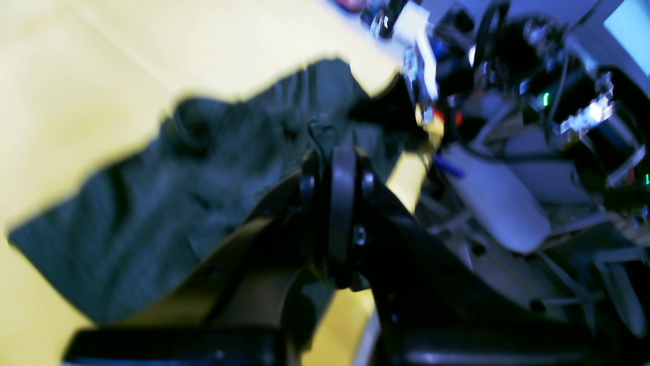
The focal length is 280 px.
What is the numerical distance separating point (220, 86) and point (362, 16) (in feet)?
1.636

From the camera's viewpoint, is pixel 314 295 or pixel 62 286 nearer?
pixel 62 286

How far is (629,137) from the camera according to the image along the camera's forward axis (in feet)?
0.888

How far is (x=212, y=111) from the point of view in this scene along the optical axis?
26.5 cm

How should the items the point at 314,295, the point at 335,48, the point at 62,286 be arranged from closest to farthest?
the point at 62,286, the point at 314,295, the point at 335,48

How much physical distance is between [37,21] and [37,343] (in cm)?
26.8

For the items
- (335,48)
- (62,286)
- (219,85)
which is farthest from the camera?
(335,48)

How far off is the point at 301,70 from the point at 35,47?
26.4cm

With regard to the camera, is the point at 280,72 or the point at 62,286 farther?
the point at 280,72

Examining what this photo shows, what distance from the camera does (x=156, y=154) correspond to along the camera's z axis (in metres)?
0.218

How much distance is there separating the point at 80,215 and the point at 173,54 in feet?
0.641

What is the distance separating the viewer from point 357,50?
51.3 cm

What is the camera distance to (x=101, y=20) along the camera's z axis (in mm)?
269

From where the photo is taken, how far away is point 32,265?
0.482 ft

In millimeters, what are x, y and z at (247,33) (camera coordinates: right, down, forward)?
(-112, -206, 372)

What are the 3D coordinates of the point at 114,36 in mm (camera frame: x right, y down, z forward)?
(-209, -144, 263)

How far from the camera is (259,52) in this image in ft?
1.190

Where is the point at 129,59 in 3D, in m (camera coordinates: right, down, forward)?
(-0.188, -0.119, 0.257)

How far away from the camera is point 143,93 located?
244mm

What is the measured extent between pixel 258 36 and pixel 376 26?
0.365 meters

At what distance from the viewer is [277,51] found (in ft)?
1.263

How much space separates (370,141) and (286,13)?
10.48 inches

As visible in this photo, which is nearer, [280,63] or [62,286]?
[62,286]
